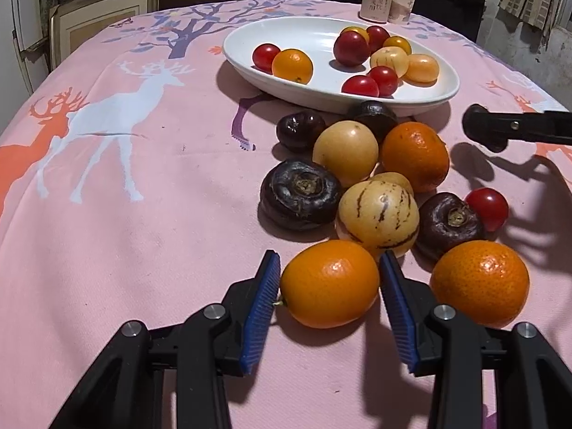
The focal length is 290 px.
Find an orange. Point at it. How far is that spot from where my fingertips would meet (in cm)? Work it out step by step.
Where the fingertips would meet: pixel (328, 262), depth ≈ 13.1 cm
Orange: pixel (330, 283), depth ≈ 9.7 cm
Ahead = object depth - fingertip depth = 9.7 - 13.1 = -3.4 cm
Right of the fingertips ≈ 0.1 cm
Down from the fingertips ≈ -0.1 cm
Total distance = sqrt(ahead^2 + right^2 + down^2) = sqrt((-3.4)^2 + 0.1^2 + (-0.1)^2) = 3.4 cm
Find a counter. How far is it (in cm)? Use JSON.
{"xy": [123, 235], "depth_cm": 12.4}
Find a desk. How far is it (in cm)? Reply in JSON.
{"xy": [147, 207], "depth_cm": 14.1}
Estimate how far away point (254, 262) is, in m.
0.132
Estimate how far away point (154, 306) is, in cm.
10.2
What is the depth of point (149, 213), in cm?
13.9
